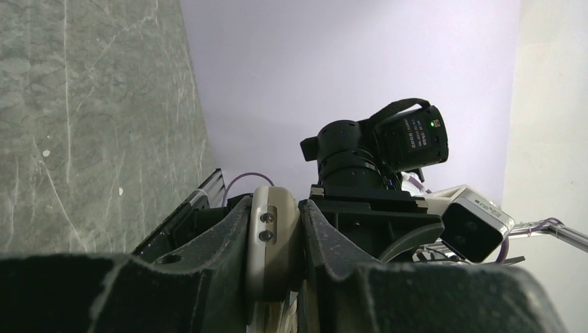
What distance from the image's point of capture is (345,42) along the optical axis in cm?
75.9

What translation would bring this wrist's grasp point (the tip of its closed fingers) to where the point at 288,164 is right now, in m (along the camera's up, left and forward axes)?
(0.029, 0.006, 0.670)

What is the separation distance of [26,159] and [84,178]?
0.215ft

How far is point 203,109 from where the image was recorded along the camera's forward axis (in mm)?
780

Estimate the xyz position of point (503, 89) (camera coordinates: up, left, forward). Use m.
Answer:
(0.219, -0.582, 0.818)

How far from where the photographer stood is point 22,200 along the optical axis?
0.227 meters

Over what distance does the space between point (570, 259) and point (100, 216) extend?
4.634 ft

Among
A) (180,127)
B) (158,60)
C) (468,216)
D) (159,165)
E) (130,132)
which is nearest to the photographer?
(468,216)

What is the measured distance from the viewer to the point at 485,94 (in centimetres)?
81.8

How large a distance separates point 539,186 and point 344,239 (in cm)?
114.2

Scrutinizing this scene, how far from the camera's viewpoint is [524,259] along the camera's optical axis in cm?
103.4

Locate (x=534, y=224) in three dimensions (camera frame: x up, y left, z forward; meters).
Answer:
(-0.161, -0.696, 0.852)

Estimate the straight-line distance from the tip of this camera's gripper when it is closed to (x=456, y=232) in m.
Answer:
0.168

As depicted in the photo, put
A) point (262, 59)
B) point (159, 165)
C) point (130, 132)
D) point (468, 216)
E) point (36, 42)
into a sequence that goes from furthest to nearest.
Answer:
point (262, 59)
point (159, 165)
point (130, 132)
point (36, 42)
point (468, 216)

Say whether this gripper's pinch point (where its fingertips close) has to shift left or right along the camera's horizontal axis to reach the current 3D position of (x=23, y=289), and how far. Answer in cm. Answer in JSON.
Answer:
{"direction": "left", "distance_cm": 2.3}

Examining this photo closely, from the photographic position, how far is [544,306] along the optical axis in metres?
0.031

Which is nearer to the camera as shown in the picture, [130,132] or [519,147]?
[130,132]

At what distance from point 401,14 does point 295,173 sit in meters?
0.490

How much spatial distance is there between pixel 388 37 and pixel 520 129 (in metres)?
0.502

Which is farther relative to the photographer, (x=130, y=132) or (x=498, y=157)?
(x=498, y=157)

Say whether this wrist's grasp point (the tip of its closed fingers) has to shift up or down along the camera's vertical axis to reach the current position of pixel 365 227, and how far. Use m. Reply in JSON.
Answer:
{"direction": "down", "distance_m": 0.025}

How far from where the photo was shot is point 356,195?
0.218 meters

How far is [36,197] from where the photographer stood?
0.785 feet

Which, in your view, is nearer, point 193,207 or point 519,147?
point 193,207

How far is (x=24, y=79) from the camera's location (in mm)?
245

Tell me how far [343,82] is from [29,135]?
0.669 metres

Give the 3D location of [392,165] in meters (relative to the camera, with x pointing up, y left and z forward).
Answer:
(0.003, -0.091, 0.277)
